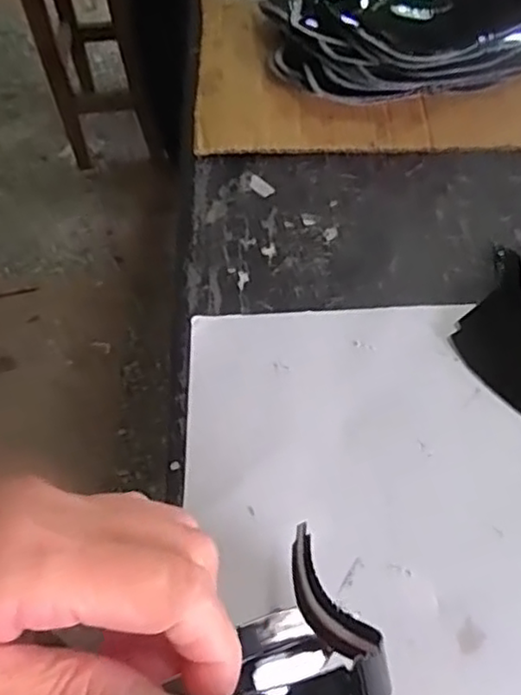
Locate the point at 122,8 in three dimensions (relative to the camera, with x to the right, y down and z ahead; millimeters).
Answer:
(-298, -740, 1643)

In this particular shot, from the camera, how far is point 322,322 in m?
0.46

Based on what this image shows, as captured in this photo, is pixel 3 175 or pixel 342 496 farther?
pixel 3 175

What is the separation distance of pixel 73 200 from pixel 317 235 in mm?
1478

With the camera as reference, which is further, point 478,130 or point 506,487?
point 478,130

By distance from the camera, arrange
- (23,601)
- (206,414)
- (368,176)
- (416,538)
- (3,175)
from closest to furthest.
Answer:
1. (23,601)
2. (416,538)
3. (206,414)
4. (368,176)
5. (3,175)

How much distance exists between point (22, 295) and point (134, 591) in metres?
1.61

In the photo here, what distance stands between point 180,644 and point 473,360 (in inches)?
12.45

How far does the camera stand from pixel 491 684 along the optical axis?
309mm

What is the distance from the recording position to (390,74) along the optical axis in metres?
0.57

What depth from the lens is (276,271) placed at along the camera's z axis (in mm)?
499

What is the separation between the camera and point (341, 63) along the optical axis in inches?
22.74

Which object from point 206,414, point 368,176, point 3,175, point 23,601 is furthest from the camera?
point 3,175

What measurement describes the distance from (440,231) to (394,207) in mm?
41

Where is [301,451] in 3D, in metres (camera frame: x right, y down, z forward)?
(0.025, 0.063, 0.402)

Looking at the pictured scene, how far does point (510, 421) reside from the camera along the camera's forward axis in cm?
40.1

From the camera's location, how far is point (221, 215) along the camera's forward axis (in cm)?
54.1

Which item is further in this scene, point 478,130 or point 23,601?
point 478,130

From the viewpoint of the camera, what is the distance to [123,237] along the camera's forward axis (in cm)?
169.4

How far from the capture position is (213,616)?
0.17m

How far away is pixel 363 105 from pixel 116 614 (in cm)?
52.6

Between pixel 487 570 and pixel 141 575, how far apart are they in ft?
0.81

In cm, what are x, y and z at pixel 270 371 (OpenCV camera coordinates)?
(0.7, 1.7, 44.0)
